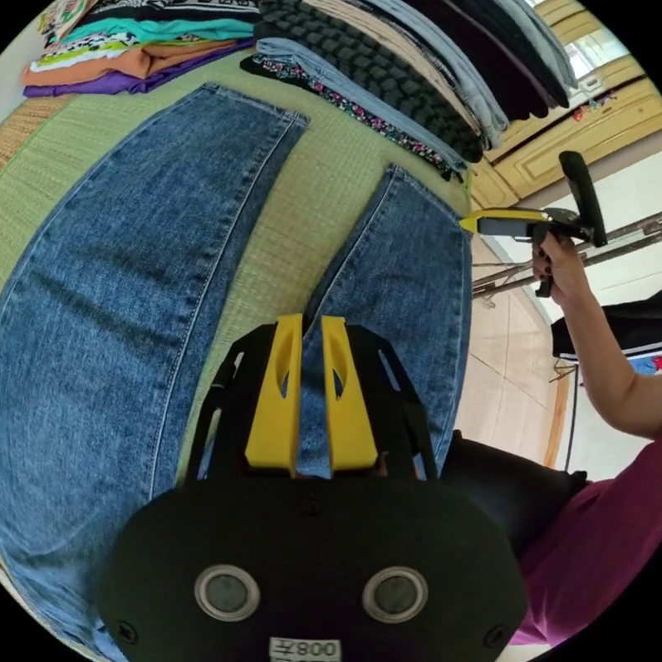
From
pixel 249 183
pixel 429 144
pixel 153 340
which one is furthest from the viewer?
pixel 429 144

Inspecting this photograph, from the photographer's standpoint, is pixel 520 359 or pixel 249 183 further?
pixel 520 359

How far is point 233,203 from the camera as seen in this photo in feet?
0.749

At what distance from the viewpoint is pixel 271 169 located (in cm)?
25.4

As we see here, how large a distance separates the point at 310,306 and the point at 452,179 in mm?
473

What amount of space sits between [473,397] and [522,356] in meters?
0.970

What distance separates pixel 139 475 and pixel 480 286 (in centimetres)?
169.3

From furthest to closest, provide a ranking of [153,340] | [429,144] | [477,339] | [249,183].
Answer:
[477,339] → [429,144] → [249,183] → [153,340]

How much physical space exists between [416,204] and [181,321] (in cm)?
37.6

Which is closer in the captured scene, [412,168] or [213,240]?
[213,240]

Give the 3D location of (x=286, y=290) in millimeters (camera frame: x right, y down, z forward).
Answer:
(-48, -44, 247)

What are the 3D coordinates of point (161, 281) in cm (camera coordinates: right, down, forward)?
(-16.5, -4.8, 18.8)

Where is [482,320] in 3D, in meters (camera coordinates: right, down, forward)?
(1.152, -0.078, 1.575)

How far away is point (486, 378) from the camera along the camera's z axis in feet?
5.050

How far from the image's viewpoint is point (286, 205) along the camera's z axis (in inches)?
10.20

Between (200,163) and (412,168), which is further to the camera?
(412,168)

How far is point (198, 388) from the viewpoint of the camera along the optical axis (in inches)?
7.70

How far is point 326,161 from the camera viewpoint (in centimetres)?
29.4

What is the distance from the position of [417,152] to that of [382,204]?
0.699ft

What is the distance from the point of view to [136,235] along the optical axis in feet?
0.582

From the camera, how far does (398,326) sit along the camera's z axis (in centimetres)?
28.4

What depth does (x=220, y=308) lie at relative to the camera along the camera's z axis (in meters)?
0.214

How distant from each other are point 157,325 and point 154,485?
164mm
